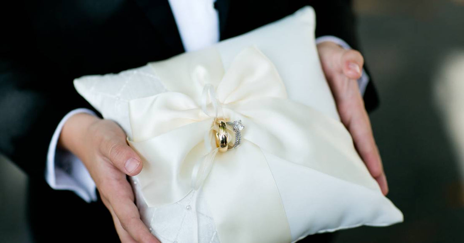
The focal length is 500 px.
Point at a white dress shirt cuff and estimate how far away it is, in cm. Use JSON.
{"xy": [69, 166], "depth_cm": 42.2}
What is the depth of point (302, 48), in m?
0.37
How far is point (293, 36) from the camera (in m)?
0.37
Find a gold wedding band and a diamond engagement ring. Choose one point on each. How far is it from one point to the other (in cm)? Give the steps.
Gold wedding band: at (222, 136), depth ~ 32.3 cm
Diamond engagement ring: at (237, 131), depth ~ 33.2 cm
Offset across the image ~ 1.0 cm
Depth offset = 33.2 - 32.3 = 0.9 cm
Total distance = sqrt(offset across the image**2 + depth offset**2) = sqrt(1.0**2 + 0.9**2) = 1.3 cm
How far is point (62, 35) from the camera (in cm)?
38.5
